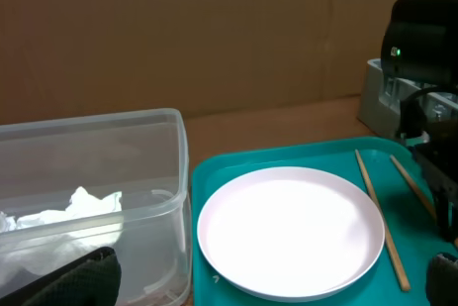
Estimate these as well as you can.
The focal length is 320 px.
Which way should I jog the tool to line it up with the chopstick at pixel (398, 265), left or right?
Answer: Right.
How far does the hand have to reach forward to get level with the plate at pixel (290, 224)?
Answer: Approximately 20.4 centimetres.
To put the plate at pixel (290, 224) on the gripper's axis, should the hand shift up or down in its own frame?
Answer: Down.
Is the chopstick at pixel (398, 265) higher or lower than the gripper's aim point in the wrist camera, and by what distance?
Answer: 15.3 centimetres down.
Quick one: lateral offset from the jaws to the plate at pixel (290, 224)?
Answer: 1.7 centimetres right.
